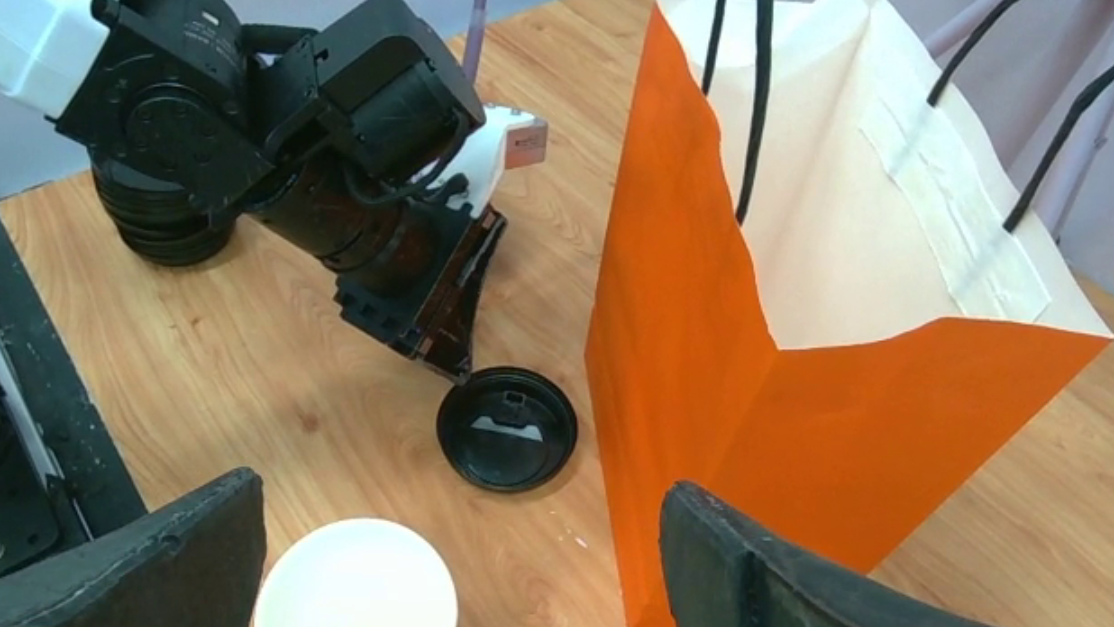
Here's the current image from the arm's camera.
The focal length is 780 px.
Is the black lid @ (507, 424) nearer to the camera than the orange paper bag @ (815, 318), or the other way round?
orange paper bag

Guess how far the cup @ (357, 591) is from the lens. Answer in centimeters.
40.9

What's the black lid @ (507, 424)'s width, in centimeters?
8.8

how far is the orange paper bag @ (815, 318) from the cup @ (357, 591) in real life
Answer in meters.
0.293

